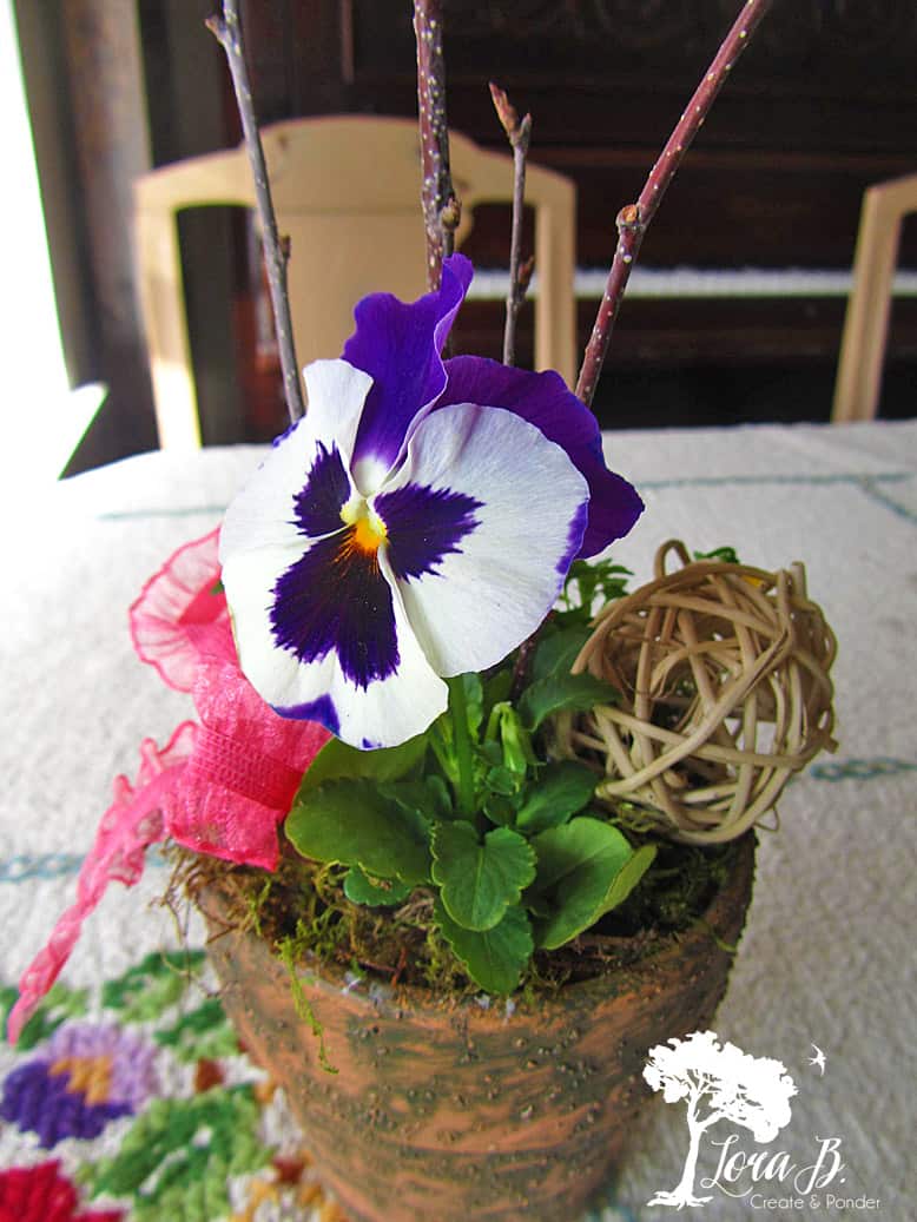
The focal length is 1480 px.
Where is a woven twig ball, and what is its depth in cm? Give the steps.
Position in the image: (705, 694)
Edge pixels: (646, 819), (765, 572)
Apparent size = √((765 - 646)² + (819 - 572)²) = 274 px
Real size ≈ 5.5 cm
Depth = focal length × real size / apparent size = 1480 × 5.5 / 274 = 29.7 cm
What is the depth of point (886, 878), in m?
0.413
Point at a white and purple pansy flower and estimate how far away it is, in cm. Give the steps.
Position in the image: (411, 523)
Edge pixels: (287, 714), (510, 369)
Apparent size = √((510 - 287)² + (714 - 369)²) = 411 px
Real size ≈ 6.8 cm
Depth = focal length × real size / apparent size = 1480 × 6.8 / 411 = 24.5 cm
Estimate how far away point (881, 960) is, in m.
0.388
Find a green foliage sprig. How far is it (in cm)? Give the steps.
Position in the image: (485, 807)
Edge pixels: (400, 903), (624, 569)
Apparent size = √((624 - 400)² + (903 - 569)²) = 402 px
Real size ≈ 7.9 cm
Depth = focal length × real size / apparent size = 1480 × 7.9 / 402 = 29.1 cm
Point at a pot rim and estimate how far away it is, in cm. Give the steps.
Position in the image: (436, 999)
Edge pixels: (211, 942), (740, 931)
Apparent size = √((740 - 211)² + (942 - 931)²) = 529 px
Real size ≈ 10.2 cm
Depth = focal length × real size / apparent size = 1480 × 10.2 / 529 = 28.5 cm
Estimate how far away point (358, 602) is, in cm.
24.8
